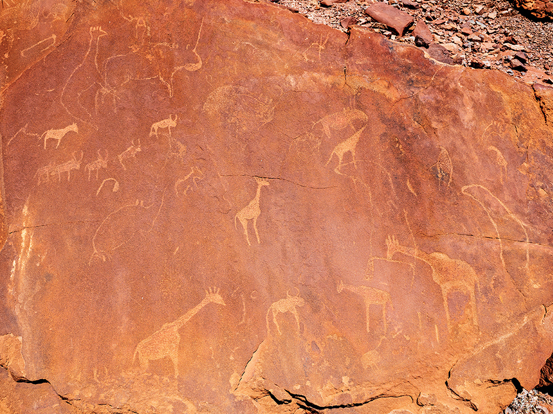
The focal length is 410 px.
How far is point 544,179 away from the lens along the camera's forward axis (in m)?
3.09

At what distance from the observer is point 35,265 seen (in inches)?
110

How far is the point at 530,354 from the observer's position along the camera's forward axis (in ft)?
9.02

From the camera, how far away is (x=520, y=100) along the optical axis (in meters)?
3.25

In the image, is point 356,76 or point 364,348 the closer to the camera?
point 364,348

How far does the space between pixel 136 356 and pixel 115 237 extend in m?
0.81

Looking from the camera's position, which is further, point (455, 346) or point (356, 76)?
point (356, 76)

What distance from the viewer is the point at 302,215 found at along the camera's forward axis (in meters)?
2.96

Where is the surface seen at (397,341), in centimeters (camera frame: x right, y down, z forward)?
(81, 90, 275)

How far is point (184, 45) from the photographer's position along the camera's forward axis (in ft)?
10.8

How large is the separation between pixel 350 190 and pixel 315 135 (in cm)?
51

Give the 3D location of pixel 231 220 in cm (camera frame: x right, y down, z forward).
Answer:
(-32, 10, 294)

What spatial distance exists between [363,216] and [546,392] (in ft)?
5.90

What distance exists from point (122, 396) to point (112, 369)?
182 mm

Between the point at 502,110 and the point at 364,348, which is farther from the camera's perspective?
the point at 502,110

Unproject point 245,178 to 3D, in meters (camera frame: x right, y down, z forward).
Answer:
(-0.23, -0.21, 3.03)

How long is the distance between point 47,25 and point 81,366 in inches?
103

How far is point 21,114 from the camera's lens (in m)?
3.09

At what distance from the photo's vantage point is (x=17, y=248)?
9.30 feet

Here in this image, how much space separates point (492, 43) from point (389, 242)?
263cm

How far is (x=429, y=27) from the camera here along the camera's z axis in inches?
161
